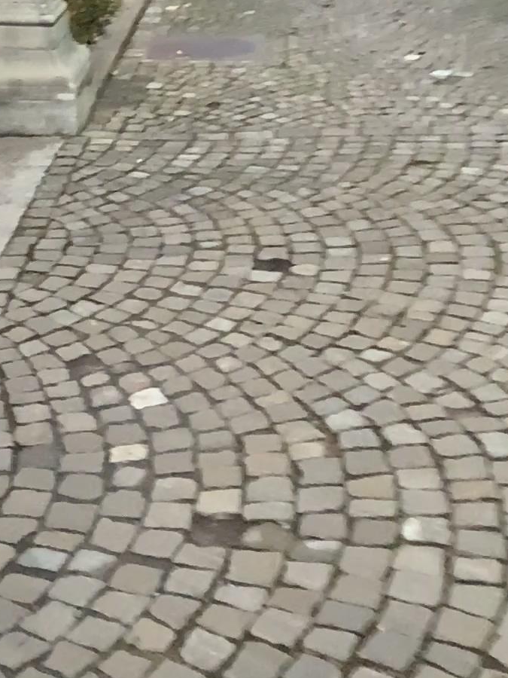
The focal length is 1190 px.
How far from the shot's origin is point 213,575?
2449mm

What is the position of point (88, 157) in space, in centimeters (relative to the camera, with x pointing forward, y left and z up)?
(484, 68, 74)

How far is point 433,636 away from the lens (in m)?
2.26

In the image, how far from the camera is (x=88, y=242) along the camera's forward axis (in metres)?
4.06

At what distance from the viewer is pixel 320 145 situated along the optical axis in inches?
195

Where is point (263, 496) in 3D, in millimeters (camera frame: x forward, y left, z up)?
(2697, -21, -346)

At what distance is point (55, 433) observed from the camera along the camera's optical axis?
116 inches

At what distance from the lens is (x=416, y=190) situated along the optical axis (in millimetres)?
4497

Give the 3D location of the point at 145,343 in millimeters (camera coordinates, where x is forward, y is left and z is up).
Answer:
(3395, 309, -12)

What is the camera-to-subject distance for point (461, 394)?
3099mm

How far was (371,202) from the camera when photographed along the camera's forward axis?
4.39 m

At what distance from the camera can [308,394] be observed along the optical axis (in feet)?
10.2
